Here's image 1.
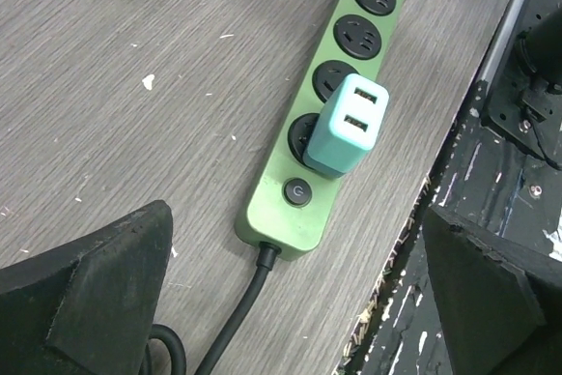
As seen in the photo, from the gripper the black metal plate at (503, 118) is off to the right.
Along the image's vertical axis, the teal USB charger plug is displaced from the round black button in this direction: up.
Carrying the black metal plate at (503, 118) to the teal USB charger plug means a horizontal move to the left in the frame.
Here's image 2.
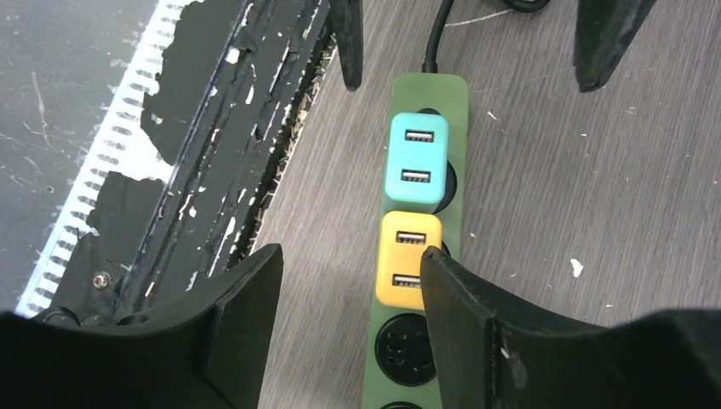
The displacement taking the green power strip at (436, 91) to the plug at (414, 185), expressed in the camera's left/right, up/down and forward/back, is 0.9 inches left, 2.3 inches down and 2.2 inches back.
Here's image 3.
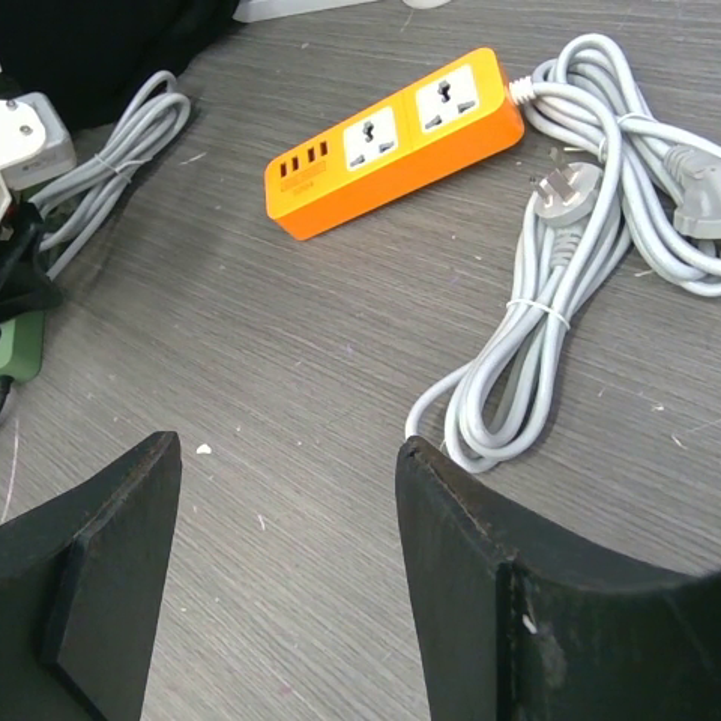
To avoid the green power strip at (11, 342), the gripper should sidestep right.
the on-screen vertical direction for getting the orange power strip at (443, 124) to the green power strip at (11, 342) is down
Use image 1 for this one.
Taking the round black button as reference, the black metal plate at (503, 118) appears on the right side in the photo.
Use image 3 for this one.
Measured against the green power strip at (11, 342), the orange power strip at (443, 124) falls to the right in the image.
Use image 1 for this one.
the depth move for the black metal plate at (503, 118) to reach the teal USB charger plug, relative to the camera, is closer
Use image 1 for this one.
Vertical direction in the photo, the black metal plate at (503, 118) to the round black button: down.
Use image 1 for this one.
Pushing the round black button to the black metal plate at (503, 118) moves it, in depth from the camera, farther
